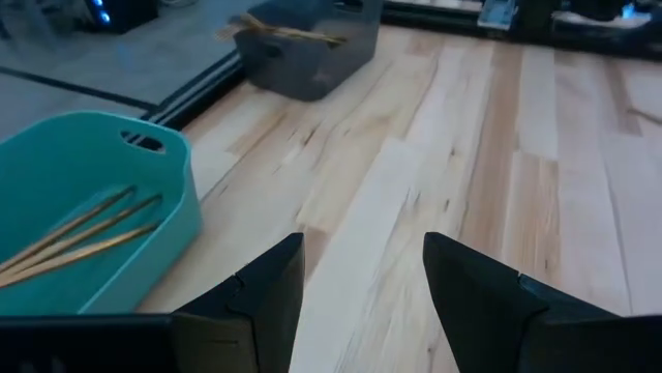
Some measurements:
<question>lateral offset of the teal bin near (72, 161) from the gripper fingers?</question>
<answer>9.2 inches to the left</answer>
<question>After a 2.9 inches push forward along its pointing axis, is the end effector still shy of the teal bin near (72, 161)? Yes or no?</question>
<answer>yes</answer>
